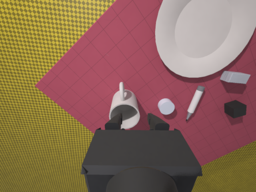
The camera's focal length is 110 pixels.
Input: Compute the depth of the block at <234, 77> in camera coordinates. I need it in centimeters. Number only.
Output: 29.8
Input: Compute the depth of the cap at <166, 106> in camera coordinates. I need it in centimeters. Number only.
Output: 33.8
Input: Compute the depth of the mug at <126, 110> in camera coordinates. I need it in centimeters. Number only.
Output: 36.2
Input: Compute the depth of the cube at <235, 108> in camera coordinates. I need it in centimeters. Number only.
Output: 33.3
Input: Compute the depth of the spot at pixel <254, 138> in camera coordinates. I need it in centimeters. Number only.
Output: 43.1
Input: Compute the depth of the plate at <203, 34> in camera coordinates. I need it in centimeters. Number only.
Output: 27.9
